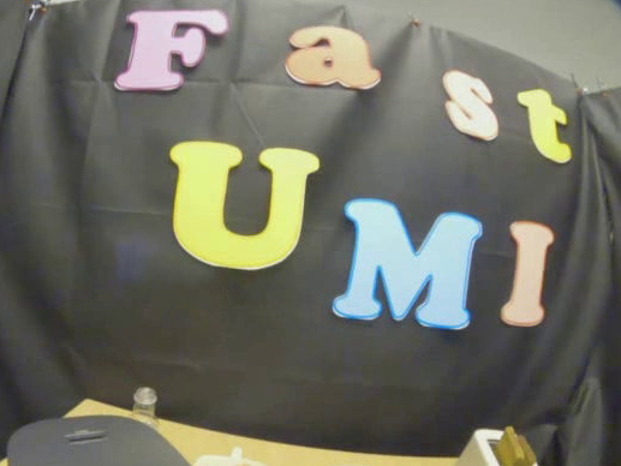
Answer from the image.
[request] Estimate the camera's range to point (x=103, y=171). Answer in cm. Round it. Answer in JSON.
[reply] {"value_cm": 90}
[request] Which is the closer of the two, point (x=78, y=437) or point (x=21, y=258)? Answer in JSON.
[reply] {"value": "point (x=78, y=437)"}
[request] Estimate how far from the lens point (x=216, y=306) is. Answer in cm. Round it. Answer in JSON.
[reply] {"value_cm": 89}
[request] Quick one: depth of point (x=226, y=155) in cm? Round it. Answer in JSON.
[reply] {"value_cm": 93}
